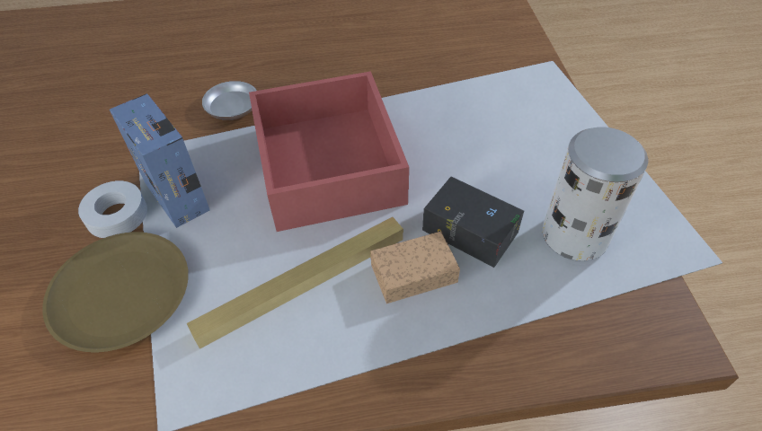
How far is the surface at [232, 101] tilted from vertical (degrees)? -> 90 deg
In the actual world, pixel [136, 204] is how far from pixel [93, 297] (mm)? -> 105 mm
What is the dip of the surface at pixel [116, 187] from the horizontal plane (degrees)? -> 1 deg
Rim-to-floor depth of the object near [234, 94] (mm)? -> 10 mm
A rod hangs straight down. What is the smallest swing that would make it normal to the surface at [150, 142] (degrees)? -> 0 deg
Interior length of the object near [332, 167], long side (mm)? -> 147 mm
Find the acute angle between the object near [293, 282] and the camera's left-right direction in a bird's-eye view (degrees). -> 33 deg
